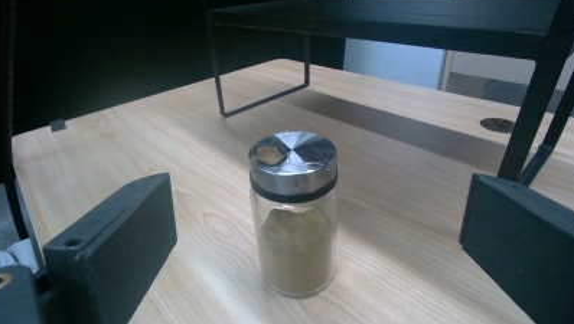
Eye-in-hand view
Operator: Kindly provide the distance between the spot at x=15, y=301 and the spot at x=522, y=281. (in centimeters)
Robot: 10.2
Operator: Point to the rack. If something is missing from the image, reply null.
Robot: x=417, y=19
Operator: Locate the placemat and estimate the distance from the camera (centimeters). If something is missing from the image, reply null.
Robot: null
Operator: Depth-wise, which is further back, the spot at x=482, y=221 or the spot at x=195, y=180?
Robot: spot at x=195, y=180
